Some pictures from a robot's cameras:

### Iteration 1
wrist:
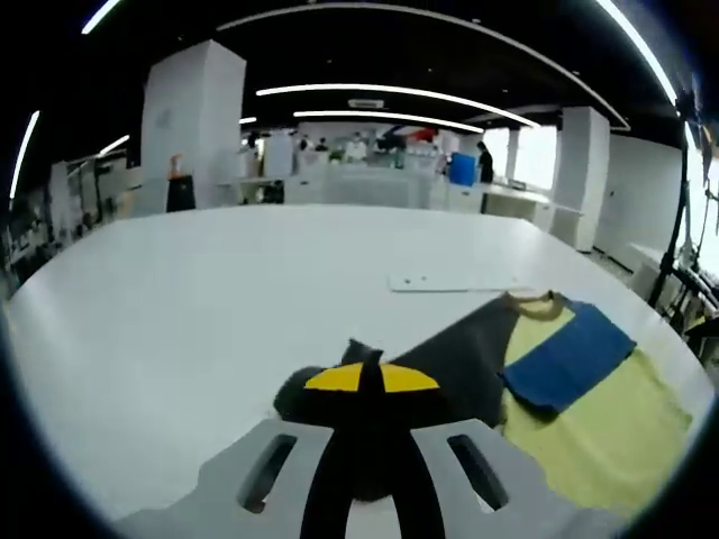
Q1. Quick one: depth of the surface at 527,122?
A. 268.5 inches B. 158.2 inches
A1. B.

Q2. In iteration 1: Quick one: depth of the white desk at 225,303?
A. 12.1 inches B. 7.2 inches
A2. A.


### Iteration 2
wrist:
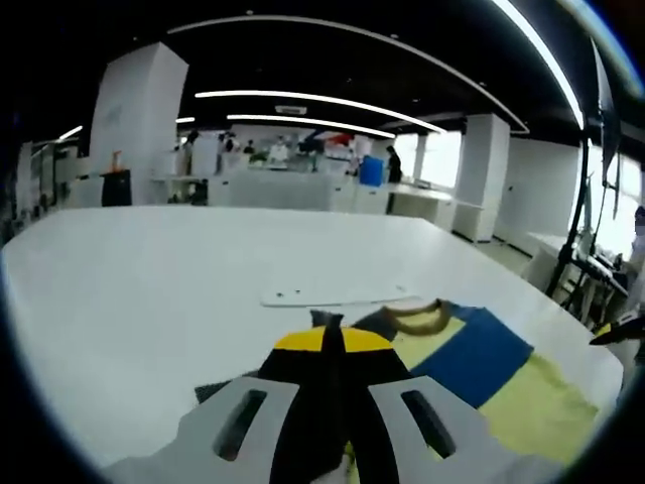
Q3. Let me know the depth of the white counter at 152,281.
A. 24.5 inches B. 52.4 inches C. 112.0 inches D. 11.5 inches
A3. D.

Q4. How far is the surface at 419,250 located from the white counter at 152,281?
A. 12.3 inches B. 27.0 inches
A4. B.

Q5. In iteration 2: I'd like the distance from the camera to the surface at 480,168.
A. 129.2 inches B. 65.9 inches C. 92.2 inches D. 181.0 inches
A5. A.

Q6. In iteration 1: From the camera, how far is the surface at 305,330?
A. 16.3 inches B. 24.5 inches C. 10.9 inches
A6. C.

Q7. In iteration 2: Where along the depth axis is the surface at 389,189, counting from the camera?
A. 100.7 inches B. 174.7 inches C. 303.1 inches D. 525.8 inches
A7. A.

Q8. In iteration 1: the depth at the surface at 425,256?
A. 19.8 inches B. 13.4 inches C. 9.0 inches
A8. A.

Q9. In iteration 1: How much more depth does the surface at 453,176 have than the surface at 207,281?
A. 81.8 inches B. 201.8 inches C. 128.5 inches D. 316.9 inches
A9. A.

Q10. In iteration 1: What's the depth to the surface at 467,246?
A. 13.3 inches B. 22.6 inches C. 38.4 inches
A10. B.

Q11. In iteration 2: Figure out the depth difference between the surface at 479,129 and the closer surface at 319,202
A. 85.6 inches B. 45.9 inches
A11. A.

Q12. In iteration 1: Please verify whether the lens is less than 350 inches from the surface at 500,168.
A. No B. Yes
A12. B.

